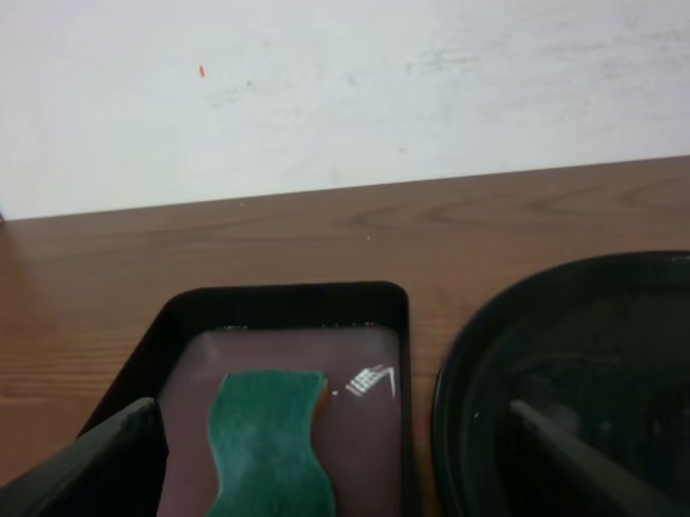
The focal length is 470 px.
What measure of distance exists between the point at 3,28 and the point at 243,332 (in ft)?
1.61

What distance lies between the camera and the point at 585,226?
1.513ft

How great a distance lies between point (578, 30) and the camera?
504 millimetres

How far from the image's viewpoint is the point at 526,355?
0.32m

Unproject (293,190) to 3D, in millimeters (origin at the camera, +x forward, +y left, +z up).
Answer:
(623, 69, 91)

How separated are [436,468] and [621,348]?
16.1cm

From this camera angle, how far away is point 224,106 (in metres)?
0.57

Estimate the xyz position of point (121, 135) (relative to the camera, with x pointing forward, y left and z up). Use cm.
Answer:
(59.9, 29.2, 16.1)

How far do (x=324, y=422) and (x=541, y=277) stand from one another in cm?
20.5

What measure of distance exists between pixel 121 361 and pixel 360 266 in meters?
0.22

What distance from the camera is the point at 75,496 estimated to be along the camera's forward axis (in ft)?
0.21

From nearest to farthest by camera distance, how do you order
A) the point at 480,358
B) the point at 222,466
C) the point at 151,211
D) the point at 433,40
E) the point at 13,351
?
the point at 222,466, the point at 480,358, the point at 13,351, the point at 433,40, the point at 151,211

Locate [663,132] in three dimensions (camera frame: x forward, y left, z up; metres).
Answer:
(0.560, -0.377, 0.149)

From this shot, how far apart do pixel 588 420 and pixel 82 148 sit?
2.113ft

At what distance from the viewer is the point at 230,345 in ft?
1.21

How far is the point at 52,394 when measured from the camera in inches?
13.79

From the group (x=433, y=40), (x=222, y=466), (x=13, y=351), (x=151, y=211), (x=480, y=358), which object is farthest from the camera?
(x=151, y=211)

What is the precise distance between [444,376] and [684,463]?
12.9 cm

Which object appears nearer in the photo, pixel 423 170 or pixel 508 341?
pixel 508 341

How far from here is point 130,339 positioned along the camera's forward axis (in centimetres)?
39.7

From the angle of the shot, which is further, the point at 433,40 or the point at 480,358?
the point at 433,40

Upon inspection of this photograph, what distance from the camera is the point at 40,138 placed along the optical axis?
60.7cm

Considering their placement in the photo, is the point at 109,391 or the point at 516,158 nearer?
the point at 109,391
